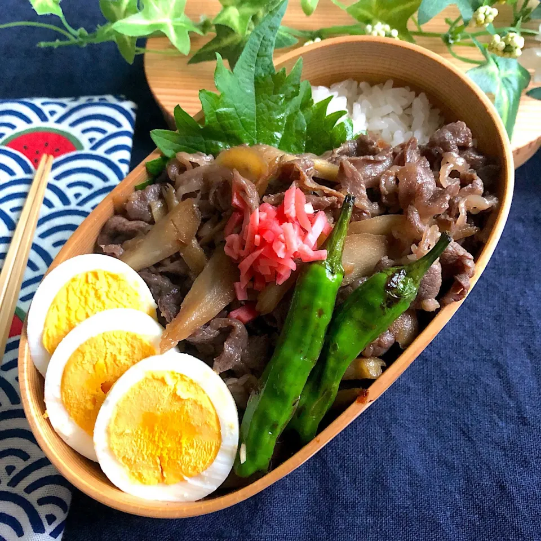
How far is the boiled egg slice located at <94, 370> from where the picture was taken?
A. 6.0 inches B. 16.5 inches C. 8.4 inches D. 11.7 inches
C
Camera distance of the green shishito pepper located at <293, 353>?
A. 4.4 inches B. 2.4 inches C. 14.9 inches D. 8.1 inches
D
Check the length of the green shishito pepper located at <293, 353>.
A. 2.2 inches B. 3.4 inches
B
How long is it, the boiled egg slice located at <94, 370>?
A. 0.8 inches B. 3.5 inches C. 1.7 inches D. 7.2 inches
C
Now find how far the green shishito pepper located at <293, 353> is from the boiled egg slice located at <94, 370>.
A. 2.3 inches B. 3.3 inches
A
